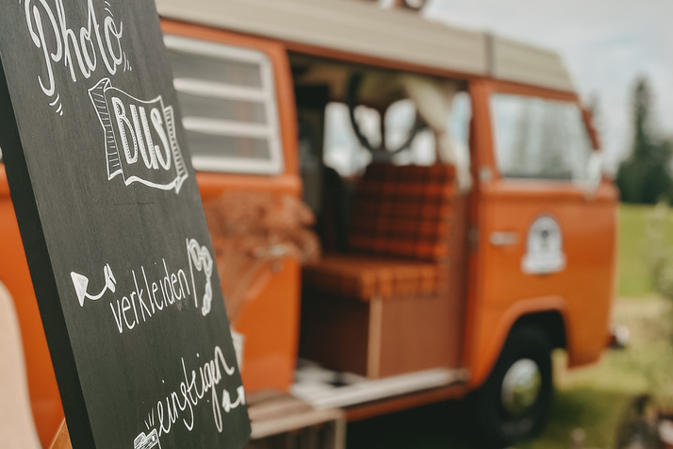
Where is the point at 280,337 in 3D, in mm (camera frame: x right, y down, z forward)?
(-241, 483, 2893)

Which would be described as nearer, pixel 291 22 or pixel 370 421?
pixel 291 22

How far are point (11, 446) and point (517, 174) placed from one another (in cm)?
299

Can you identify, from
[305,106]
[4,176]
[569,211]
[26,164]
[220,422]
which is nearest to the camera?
[26,164]

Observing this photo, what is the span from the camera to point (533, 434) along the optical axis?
4.21 meters

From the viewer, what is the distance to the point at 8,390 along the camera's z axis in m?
1.88

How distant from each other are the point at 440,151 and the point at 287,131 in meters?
1.24

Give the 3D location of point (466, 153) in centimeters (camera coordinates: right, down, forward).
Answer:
(74, -41, 389)

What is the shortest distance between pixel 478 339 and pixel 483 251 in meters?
0.48

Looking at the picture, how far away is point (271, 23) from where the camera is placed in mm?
2883

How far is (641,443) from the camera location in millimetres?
3330

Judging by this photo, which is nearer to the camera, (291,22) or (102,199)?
(102,199)

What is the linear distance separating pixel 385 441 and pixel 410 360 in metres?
0.87

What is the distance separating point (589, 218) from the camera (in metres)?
4.29

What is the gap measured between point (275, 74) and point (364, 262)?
1368mm

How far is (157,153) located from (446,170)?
2.76 m

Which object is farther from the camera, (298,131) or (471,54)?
(298,131)

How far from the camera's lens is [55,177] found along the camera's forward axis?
81 cm

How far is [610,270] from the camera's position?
444 centimetres

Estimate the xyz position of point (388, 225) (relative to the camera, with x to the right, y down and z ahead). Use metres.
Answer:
(0.32, 0.01, 4.15)

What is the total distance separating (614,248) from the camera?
4469 millimetres

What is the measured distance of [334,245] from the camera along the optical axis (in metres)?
4.57

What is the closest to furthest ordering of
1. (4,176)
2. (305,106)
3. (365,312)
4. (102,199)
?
(102,199)
(4,176)
(365,312)
(305,106)
